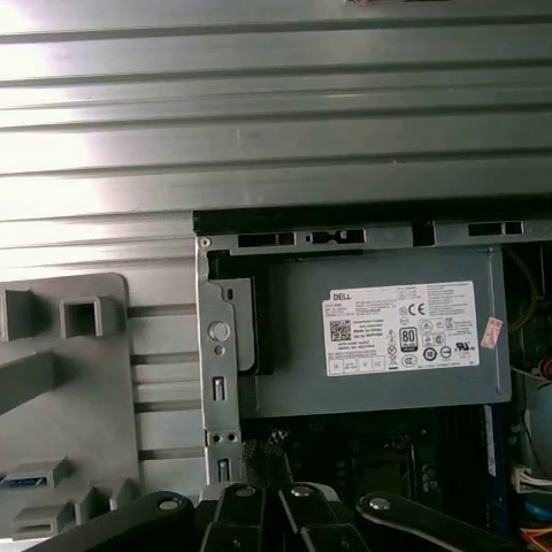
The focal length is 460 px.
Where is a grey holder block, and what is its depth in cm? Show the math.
Pixel: (38, 522)
Edge pixels: (11, 524), (73, 518)
Span in pixels = √((73 − 11)² + (524 − 518)²) = 62 px
True span ≈ 4.6 cm
Distance = focal length × true span ÷ span in pixels = 460 × 4.6 ÷ 62 = 34.1 cm
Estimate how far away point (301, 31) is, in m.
0.388
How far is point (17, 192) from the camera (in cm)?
38.2
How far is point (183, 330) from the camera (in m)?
0.381
